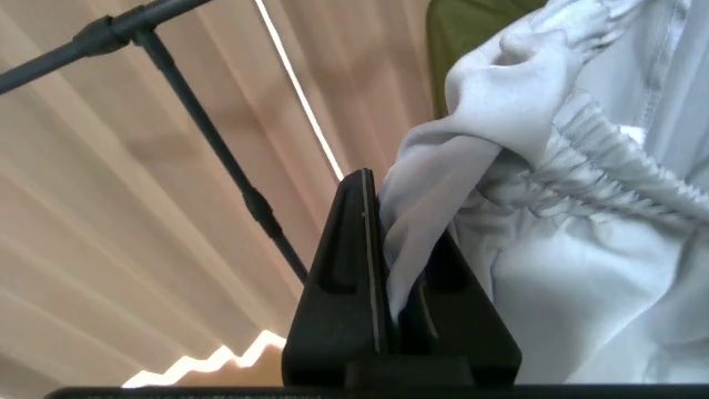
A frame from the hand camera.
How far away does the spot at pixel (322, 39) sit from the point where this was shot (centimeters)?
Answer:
Depth: 65.4 centimeters.
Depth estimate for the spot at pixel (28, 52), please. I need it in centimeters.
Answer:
The spot at pixel (28, 52) sits about 59.1 centimeters away.
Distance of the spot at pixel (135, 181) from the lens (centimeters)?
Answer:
It's 78.6 centimeters away.
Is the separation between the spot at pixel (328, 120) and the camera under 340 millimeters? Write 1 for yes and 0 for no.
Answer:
0
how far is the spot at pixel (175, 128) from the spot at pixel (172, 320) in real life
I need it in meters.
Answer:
Approximately 0.675 meters.
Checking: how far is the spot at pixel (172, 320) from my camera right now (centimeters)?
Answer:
Maybe 110.2 centimeters.
